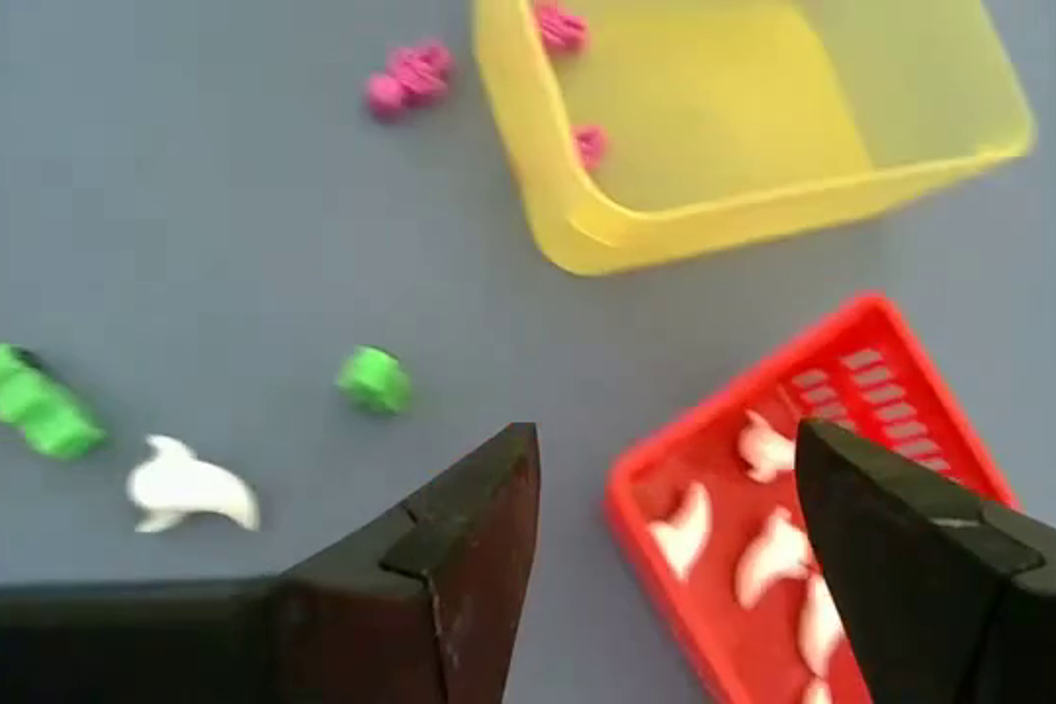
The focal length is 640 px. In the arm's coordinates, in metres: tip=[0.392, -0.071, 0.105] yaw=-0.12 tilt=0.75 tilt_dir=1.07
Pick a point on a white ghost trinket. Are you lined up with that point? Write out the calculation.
White ghost trinket: pixel (180, 485)
Spot straight below the gripper: (524, 511)
Gap right in the image ~ -0.095 m
Gap up in the image ~ 0.003 m
Image right, in the arm's axes = (cos(yaw), sin(yaw)) = (cos(-0.12), sin(-0.12)) = (0.993, -0.120)
Image up, in the arm's axes = (-sin(yaw), cos(yaw)) = (0.120, 0.993)
Move = gap right * image right + gap up * image up = -0.095 * (0.993, -0.120) + 0.003 * (0.120, 0.993) = (-0.094, 0.014) m
Goal = tip + move = (0.392, -0.071) + (-0.094, 0.014) = (0.298, -0.057) m
Distance to move = sqrt((-0.094)**2 + 0.014**2) = 0.095 m
Lined up (within 0.02 m)? 0.095 >= 0.02, so no
